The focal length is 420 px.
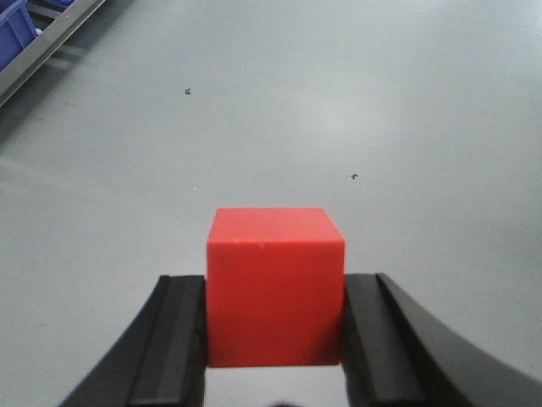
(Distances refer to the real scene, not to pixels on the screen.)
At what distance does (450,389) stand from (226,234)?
0.193ft

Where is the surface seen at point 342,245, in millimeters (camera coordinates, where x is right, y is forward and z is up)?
(17, 99, -14)

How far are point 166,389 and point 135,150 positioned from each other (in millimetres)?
1405

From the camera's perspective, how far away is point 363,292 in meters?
0.103

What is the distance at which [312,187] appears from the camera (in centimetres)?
130.4

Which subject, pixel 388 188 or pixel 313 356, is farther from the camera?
pixel 388 188

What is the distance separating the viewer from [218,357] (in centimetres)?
10.6

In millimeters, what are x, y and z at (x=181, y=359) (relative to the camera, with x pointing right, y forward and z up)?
(-17, 80, -33)

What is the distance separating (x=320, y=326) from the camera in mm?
104

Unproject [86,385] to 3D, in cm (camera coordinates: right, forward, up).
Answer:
(-3.1, 7.2, -3.4)

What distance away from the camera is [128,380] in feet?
0.243

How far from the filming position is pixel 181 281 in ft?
0.355

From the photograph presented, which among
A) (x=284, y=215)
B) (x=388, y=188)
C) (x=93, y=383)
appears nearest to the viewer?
(x=93, y=383)

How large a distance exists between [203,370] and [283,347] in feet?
0.068

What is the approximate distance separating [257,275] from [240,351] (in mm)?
21

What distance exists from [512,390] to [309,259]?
48mm

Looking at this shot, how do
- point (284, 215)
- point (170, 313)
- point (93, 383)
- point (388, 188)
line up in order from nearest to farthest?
point (93, 383) → point (170, 313) → point (284, 215) → point (388, 188)

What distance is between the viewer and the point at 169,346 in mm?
84

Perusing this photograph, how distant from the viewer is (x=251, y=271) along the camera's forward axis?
10.0 centimetres

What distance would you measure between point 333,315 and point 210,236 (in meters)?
0.036

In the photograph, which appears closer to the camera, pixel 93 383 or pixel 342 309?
pixel 93 383

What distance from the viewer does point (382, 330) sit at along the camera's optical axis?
9.0 cm

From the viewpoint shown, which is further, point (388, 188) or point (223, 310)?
point (388, 188)
